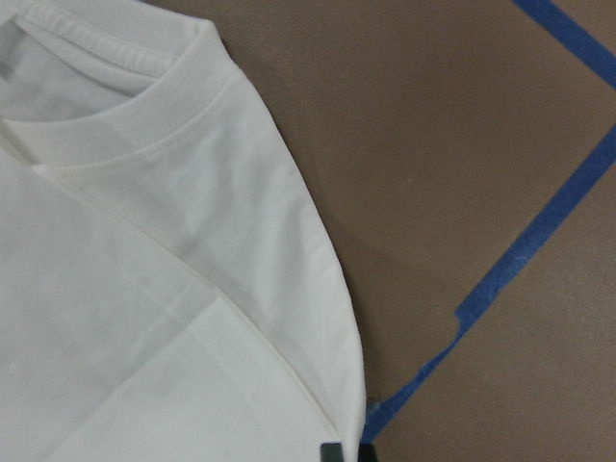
Operator: What distance separates the spot at <166, 286> from the camera? (in centimetres) Don't use digits.
Robot: Nineteen centimetres.
Operator: So how far away from us is the spot at <41, 311> in this picture? (in centimetres) Don't use digits.
Robot: Twenty centimetres.
Operator: How much distance separates the camera from the spot at <372, 171>? (in centimetres) Don't use digits.
Robot: Nineteen centimetres.
Operator: Which sits closer to the camera, the spot at <359, 367> or the spot at <85, 275>, in this frame?
Robot: The spot at <359, 367>.
Operator: What's the distance to the spot at <14, 166> from the camera position? (in centimetres) Don't use digits.
Robot: Nineteen centimetres.
Operator: In three-dimensional space, how far apart are the spot at <359, 367> and the spot at <14, 166>? (in centimetres) Don't use digits.
Robot: Seventeen centimetres.
